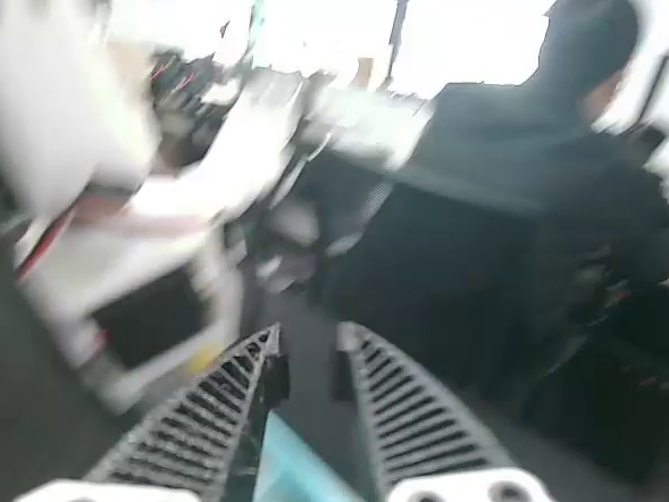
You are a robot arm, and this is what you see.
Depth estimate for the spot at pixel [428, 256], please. 78.2 centimeters
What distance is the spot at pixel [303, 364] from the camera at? 50.8 centimeters
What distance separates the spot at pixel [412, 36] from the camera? 254.7 centimeters
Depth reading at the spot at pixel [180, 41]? 298.8 centimeters
